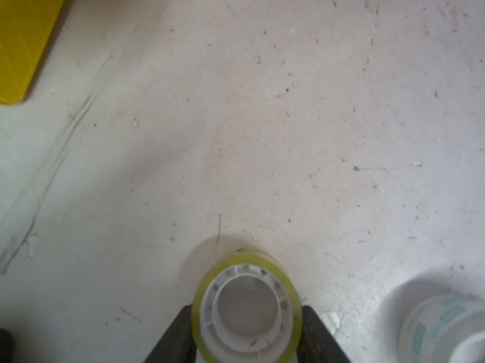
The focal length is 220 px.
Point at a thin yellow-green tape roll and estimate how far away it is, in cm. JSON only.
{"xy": [246, 315], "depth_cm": 10.0}
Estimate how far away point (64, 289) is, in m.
0.107
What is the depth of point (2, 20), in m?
0.101
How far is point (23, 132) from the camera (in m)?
0.118
